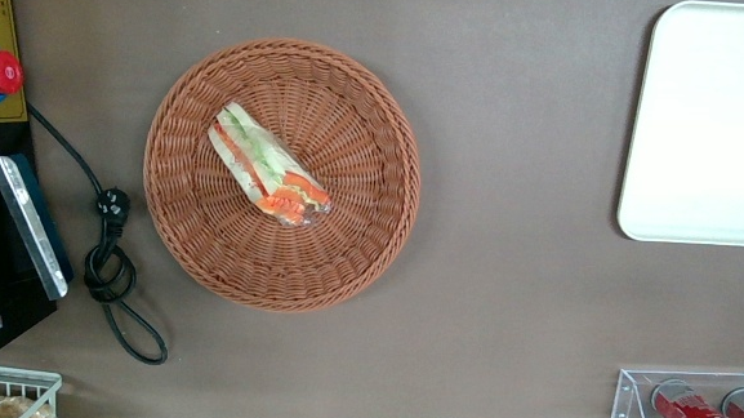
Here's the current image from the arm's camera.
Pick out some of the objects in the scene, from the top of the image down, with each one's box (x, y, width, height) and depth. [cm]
- brown wicker basket: [144, 39, 276, 273]; 56.0 cm
- plastic-wrapped bread: [209, 102, 122, 124]; 52.0 cm
- black power cord: [27, 103, 141, 262]; 54.8 cm

